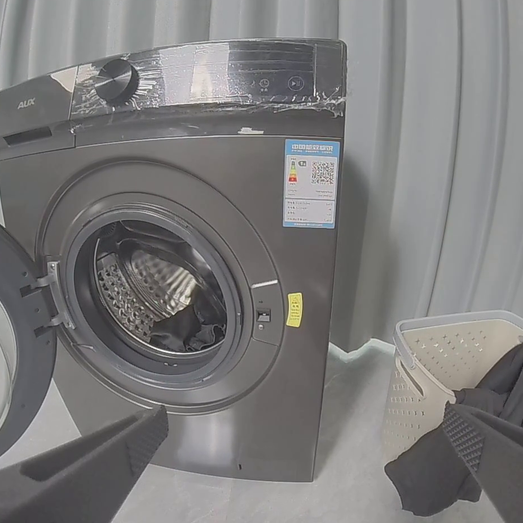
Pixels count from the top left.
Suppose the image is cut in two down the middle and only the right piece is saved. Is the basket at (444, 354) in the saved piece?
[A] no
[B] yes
B

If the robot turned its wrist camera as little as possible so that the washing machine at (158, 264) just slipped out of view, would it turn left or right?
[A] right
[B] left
A

